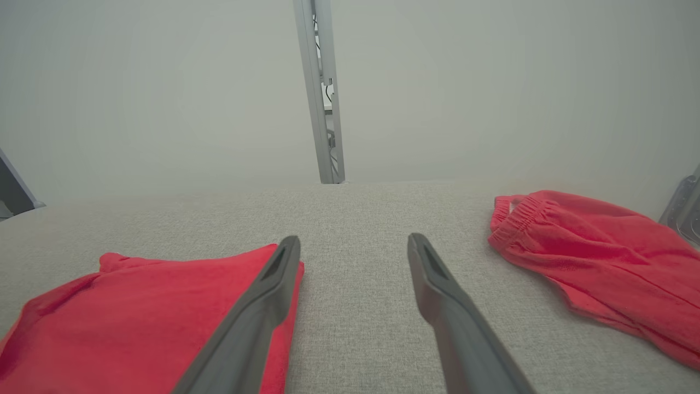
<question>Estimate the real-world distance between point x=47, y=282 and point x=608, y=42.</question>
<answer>1.051 m</answer>
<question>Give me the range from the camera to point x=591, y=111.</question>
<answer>0.632 m</answer>
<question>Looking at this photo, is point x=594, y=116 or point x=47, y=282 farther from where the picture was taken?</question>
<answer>point x=594, y=116</answer>
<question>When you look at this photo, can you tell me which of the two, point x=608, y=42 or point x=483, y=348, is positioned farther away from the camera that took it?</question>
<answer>point x=608, y=42</answer>
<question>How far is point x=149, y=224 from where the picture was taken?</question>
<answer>0.377 m</answer>
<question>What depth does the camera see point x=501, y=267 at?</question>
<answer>0.250 m</answer>
